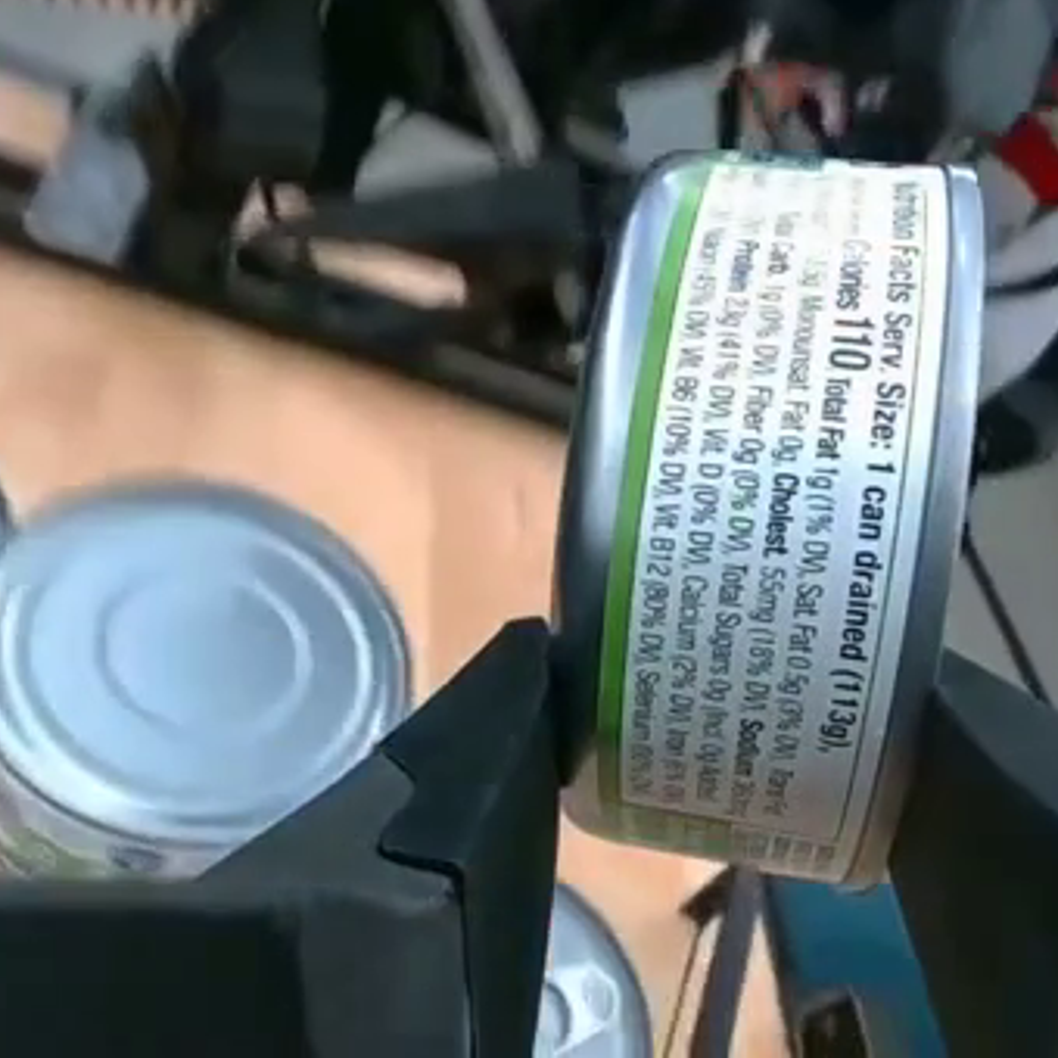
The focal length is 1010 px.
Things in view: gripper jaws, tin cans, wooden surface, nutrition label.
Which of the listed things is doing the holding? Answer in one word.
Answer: Gripper
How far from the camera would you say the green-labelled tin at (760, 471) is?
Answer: 3.5in
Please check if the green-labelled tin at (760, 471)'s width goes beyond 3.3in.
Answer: no
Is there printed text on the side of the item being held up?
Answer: Yes, its side is covered in printed text.
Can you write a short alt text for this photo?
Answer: Black gripper jaws hold a small tin on its side above a wooden surface, with other tins nearby and a blurry, cluttered background.
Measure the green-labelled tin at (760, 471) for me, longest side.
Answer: 2.8in
